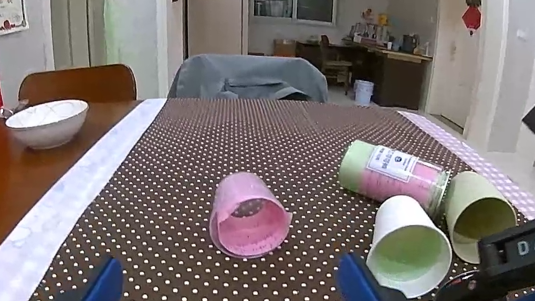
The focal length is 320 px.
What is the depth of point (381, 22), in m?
4.400
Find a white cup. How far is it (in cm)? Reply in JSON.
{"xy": [408, 258], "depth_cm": 25.0}
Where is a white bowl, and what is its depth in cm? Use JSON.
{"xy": [43, 126], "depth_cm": 48.3}
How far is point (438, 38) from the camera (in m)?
3.147
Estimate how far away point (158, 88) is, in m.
2.402
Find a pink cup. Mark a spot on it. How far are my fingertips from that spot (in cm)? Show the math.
Where the fingertips would meet: at (228, 258), depth ≈ 13.1 cm
Pink cup: at (248, 225), depth ≈ 29.7 cm
Ahead = object depth - fingertip depth = 29.7 - 13.1 = 16.6 cm
Right of the fingertips ≈ 1.8 cm
Down from the fingertips ≈ 1.3 cm
Distance = √(ahead² + right² + down²) = √(16.6² + 1.8² + 1.3²) = 16.7 cm
